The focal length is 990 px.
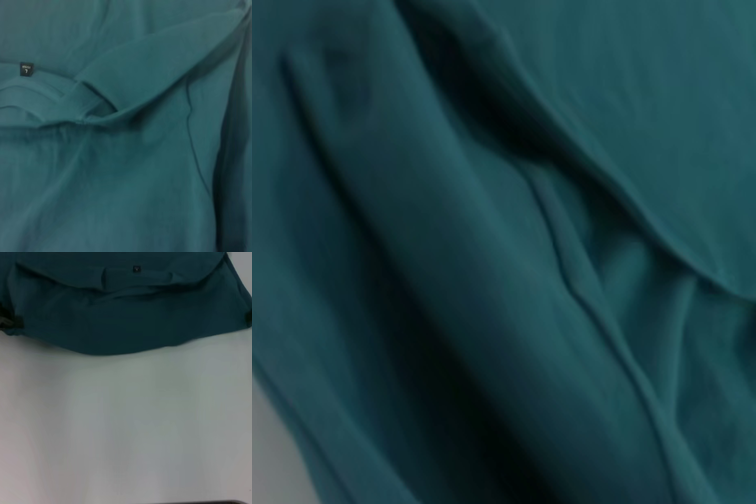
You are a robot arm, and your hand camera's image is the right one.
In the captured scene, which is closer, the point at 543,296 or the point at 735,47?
the point at 543,296

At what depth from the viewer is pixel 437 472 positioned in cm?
25.3

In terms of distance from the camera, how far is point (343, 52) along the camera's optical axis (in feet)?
0.951

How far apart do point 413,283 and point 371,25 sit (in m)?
0.081

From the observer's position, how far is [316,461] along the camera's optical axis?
0.234 m

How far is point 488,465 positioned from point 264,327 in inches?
2.73

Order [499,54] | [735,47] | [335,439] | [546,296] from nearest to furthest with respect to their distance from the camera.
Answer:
[335,439]
[546,296]
[499,54]
[735,47]

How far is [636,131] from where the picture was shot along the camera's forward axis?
0.360m

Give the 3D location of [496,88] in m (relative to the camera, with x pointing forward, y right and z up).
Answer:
(0.321, -0.002, 0.052)

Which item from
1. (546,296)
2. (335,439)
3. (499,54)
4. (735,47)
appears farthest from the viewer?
(735,47)

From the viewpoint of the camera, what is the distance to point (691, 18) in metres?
0.414

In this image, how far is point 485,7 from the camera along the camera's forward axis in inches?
13.18

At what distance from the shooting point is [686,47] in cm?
40.3

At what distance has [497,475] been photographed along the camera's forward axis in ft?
0.864

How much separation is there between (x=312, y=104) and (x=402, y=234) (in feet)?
0.140

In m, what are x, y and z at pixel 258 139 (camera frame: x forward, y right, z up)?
(0.262, -0.062, 0.029)

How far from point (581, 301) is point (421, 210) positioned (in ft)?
0.186

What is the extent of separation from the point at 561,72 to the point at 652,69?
52mm

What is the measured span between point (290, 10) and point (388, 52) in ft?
0.093

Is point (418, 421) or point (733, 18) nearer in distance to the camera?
point (418, 421)

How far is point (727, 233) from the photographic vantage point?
0.364m

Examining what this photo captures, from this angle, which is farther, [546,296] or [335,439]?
[546,296]

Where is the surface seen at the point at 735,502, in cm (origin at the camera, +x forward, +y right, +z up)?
(30.1, 7.2, -7.8)
